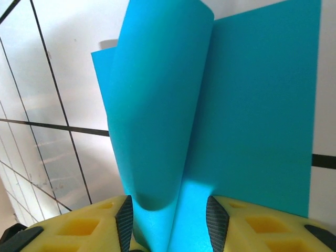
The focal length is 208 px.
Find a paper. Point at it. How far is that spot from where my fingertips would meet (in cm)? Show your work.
Where the fingertips would meet: pixel (172, 204), depth: about 9.3 cm
Paper: pixel (157, 105), depth: about 6.3 cm
Forward = object depth - fingertip depth = 6.3 - 9.3 = -3.0 cm
Right of the fingertips: about -0.5 cm
Down from the fingertips: about -4.1 cm
Total distance = sqrt(forward^2 + right^2 + down^2) = sqrt((-3.0)^2 + (-0.5)^2 + (-4.1)^2) = 5.1 cm
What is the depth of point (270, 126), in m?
0.065
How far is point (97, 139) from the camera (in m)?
0.140
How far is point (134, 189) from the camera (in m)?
0.082
